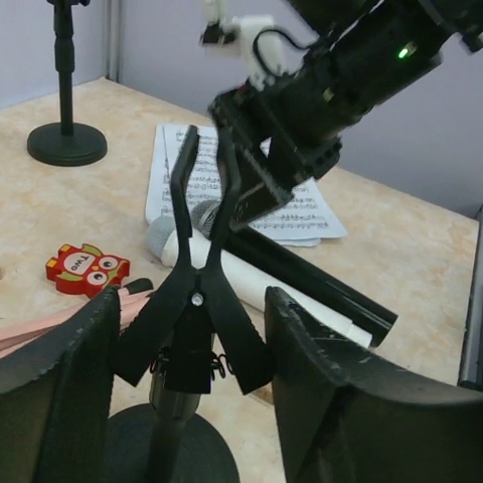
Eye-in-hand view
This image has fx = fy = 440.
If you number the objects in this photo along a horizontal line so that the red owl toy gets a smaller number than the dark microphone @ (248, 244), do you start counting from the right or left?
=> left
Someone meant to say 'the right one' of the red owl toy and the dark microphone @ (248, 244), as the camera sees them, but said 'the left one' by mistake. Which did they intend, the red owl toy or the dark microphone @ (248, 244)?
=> the dark microphone
